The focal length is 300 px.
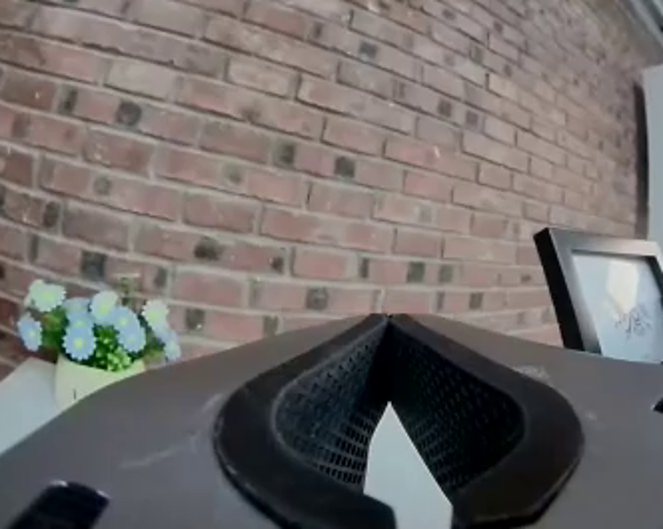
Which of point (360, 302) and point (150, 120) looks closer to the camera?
point (150, 120)

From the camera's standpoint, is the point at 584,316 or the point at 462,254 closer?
the point at 584,316

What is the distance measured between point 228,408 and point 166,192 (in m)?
0.453

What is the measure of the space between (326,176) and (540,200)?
1.933ft

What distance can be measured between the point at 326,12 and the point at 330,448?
605mm

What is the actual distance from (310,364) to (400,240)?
50.8 cm

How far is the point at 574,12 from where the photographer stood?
611 millimetres

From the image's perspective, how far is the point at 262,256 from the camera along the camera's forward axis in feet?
1.643

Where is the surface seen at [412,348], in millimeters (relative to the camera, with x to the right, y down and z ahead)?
(25, 28, 99)

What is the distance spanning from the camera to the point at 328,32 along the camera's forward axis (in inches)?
17.20

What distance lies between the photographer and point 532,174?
2.142ft

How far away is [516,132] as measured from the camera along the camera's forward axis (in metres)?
0.611

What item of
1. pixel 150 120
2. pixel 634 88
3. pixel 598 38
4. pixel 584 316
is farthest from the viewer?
pixel 634 88

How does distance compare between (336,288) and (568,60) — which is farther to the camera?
(568,60)

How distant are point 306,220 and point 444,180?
0.295 metres

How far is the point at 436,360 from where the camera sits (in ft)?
0.288

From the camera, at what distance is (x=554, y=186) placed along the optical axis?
68.9 centimetres

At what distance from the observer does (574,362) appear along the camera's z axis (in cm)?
6.9

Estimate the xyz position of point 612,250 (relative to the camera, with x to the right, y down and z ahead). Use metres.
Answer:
(0.188, 0.004, 0.159)

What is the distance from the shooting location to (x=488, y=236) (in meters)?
0.638

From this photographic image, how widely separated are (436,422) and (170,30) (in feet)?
1.887

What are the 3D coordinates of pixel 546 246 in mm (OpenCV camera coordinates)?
(124, -4, 153)

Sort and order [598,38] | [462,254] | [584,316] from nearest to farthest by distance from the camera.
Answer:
[584,316]
[462,254]
[598,38]
